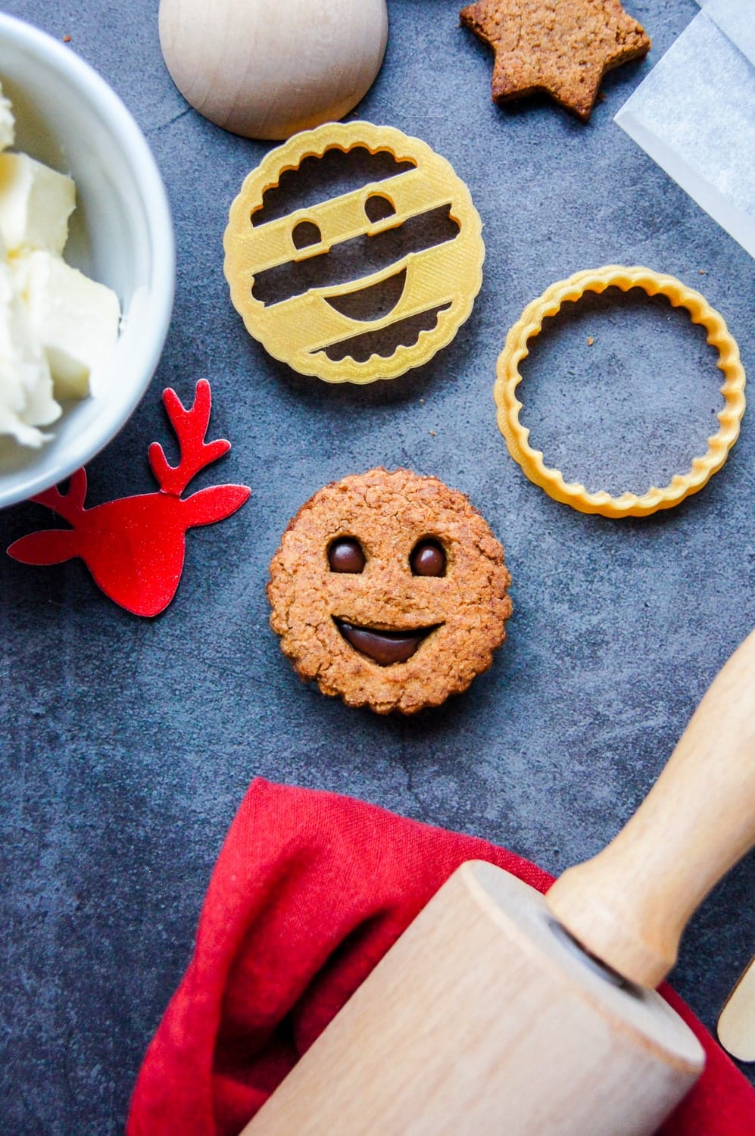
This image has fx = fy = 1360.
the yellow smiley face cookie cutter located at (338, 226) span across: 6.4 cm
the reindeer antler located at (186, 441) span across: 1.9 cm
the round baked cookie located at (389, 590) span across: 5.8 cm
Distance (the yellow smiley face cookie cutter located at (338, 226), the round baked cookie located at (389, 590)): 9.2 cm
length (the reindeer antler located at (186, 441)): 3.0 cm
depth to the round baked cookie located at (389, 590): 32.4 cm
